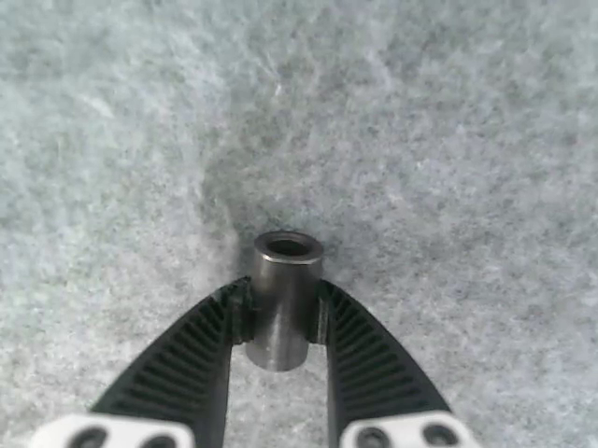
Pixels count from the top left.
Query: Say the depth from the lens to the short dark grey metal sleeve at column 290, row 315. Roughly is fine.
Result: 11 cm
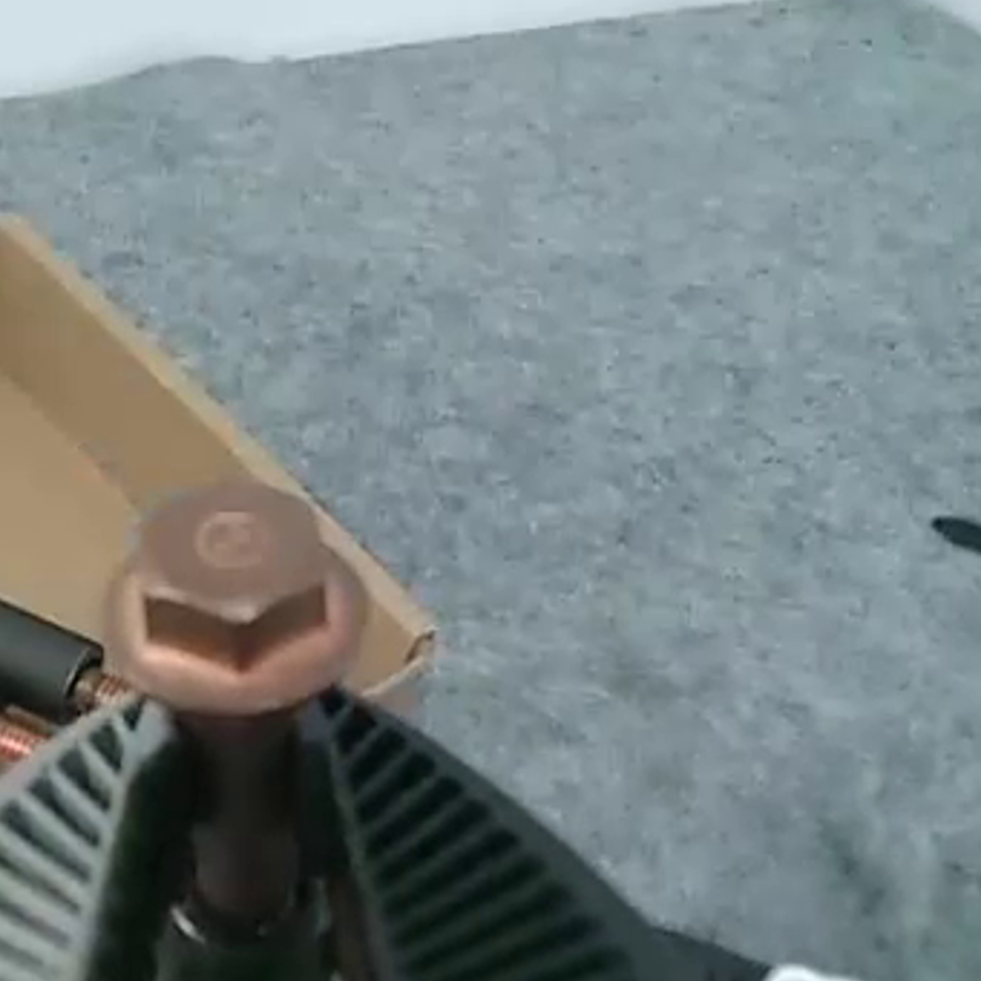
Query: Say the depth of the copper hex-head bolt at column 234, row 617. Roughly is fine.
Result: 11 cm
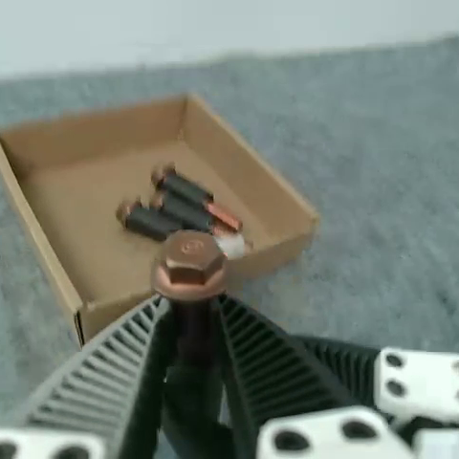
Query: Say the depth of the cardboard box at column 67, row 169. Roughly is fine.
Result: 32 cm
